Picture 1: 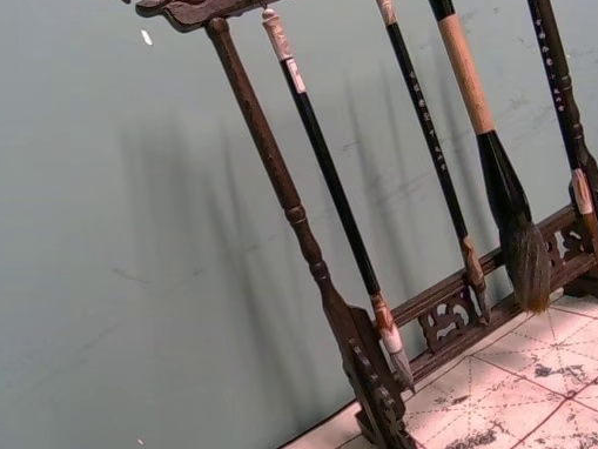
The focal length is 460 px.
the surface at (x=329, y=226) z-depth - 499 mm
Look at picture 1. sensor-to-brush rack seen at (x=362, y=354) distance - 364 mm
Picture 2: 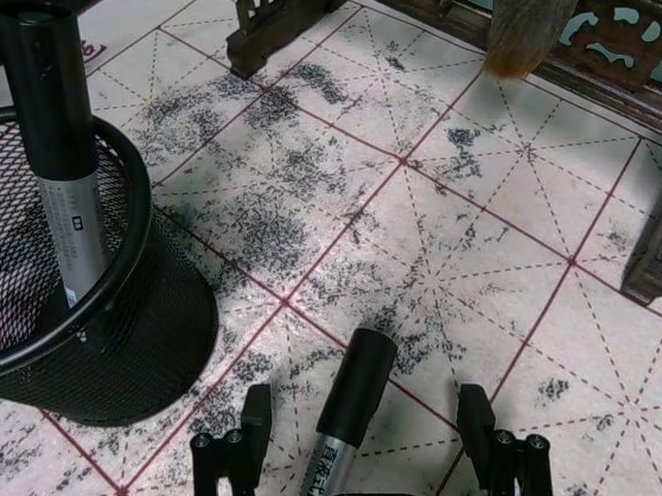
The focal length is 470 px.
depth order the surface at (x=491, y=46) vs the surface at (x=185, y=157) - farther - the surface at (x=185, y=157)
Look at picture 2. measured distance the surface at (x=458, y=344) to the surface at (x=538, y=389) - 37 mm
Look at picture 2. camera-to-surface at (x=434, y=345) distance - 206 mm
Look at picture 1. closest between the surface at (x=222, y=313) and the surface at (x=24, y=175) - the surface at (x=24, y=175)
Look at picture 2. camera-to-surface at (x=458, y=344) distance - 205 mm
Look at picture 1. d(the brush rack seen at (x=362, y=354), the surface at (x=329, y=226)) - 169 mm
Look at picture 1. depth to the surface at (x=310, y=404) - 522 mm
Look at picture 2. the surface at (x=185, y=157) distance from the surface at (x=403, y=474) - 193 mm
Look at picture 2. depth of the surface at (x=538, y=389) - 195 mm
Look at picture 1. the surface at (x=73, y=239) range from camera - 421 mm
